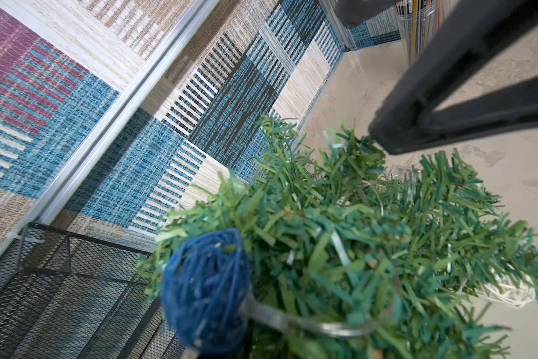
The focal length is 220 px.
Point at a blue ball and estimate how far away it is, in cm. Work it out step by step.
Position in the image: (211, 329)
Edges: (162, 304), (251, 286)
Span in pixels = √((251 - 162)² + (304 - 286)²) = 91 px
Physical span ≈ 2.8 cm
Depth = focal length · physical span / span in pixels = 220 · 2.8 / 91 = 6.8 cm
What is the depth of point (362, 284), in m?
0.074
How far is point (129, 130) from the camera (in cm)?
43.6
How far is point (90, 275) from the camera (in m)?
0.431
